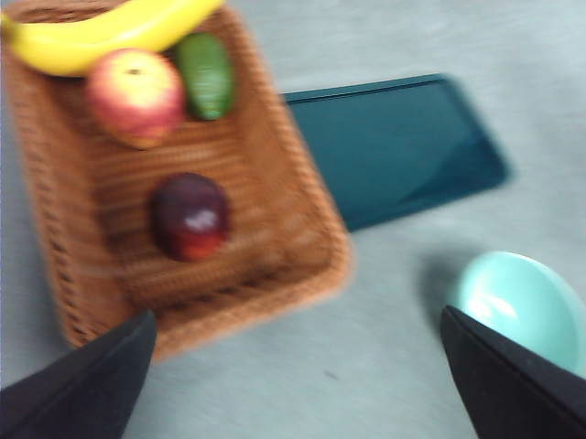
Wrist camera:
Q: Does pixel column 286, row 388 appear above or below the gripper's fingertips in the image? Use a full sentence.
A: In the image, pixel column 286, row 388 is below the gripper's fingertips.
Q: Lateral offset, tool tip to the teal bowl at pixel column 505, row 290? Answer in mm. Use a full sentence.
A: The left-right offset of the teal bowl at pixel column 505, row 290 with respect to the end effector is 201 millimeters to the right.
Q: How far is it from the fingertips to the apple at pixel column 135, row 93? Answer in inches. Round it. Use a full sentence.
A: Measured at the fingertips, my distance to the apple at pixel column 135, row 93 is 10 inches.
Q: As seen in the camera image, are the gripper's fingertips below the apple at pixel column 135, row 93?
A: Yes.
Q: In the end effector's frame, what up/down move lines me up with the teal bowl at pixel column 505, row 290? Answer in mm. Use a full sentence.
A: The up/down move of the end effector in its own frame that lines it up with the teal bowl at pixel column 505, row 290 is 138 millimeters down.
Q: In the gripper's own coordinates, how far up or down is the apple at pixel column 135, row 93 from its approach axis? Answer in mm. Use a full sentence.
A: The gripper's vertical error to the apple at pixel column 135, row 93, expressed in its own frame, is 51 millimeters up.
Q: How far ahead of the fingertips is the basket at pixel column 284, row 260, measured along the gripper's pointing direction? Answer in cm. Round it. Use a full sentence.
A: Looking down the gripper's axis, the fingertips are behind the basket at pixel column 284, row 260 by 21 centimeters.
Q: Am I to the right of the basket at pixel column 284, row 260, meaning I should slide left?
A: yes
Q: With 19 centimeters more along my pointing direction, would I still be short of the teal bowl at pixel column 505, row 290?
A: yes
